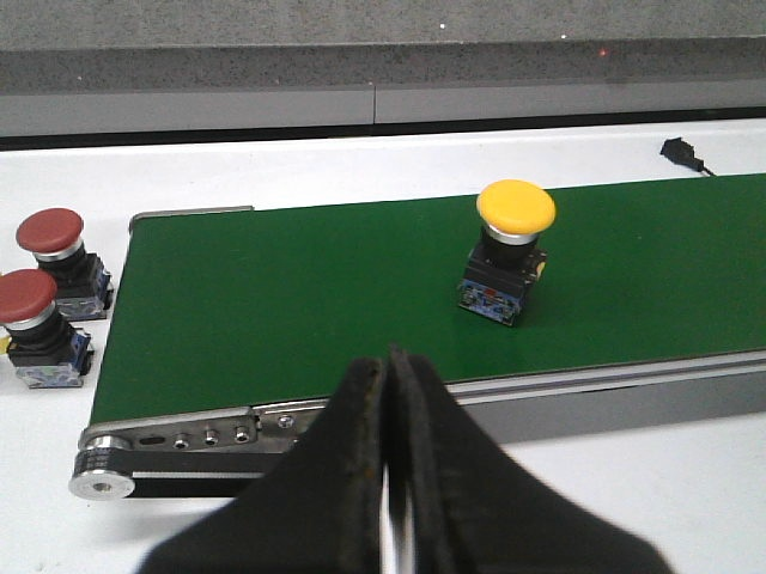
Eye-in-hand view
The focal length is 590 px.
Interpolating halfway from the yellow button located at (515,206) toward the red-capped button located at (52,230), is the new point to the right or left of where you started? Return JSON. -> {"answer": "left"}
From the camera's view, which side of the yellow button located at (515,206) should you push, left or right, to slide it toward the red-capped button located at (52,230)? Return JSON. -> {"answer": "right"}
